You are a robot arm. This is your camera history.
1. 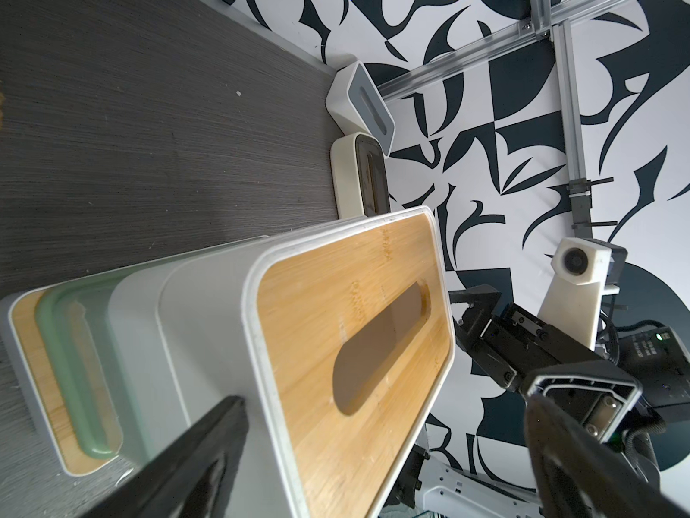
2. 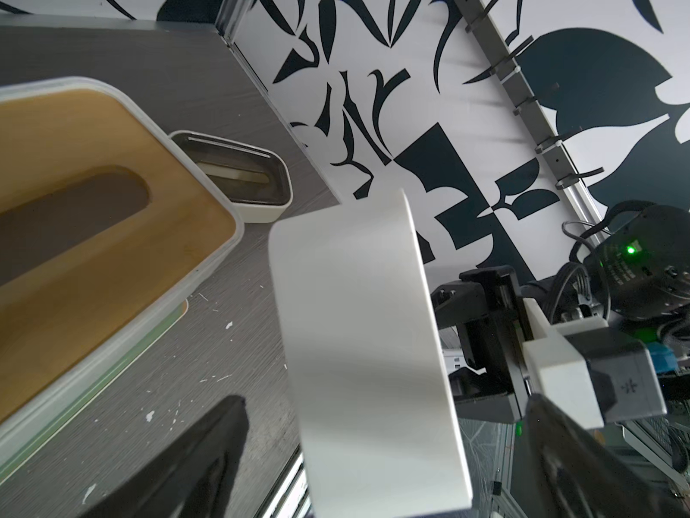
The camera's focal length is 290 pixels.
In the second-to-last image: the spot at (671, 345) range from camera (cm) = 21.8
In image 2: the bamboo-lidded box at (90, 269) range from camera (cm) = 15.9
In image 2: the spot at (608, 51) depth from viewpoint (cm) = 40.1
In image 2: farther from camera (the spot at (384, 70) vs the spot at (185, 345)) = spot at (384, 70)
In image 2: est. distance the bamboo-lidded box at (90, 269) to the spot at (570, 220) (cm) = 69.1
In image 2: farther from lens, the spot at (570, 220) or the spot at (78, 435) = spot at (570, 220)
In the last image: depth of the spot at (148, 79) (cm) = 55.7
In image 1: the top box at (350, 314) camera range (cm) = 13.6
